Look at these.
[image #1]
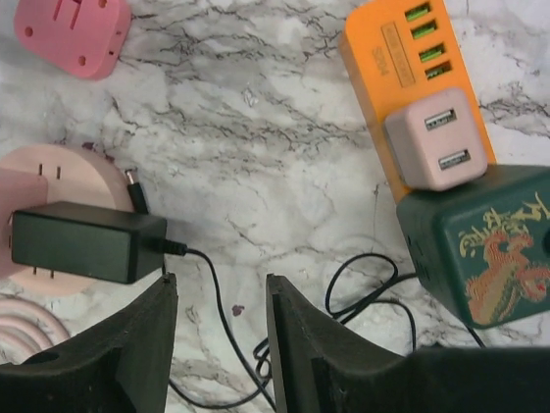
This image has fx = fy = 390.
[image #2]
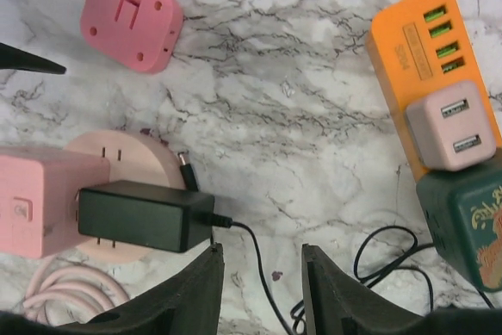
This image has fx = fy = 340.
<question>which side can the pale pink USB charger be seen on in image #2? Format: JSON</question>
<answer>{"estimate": "right"}</answer>
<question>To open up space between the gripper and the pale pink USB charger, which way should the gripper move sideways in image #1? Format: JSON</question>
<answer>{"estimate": "left"}</answer>
